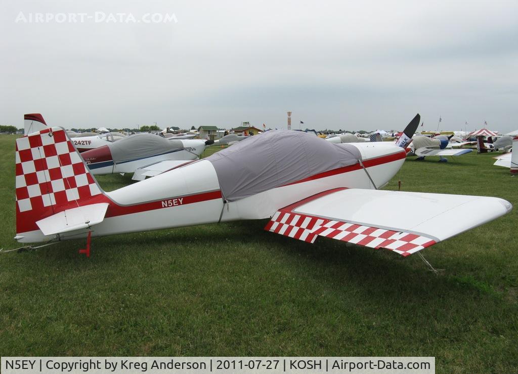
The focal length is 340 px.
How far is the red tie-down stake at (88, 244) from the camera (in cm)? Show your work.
Opposite edges: (90, 230), (80, 253)
True span ≈ 29.7 cm
Span in the image = √((90 - 80)² + (253 - 230)²) = 25 px
Distance = focal length × true span / span in the image = 340 × 29.7 / 25 = 403.9 cm
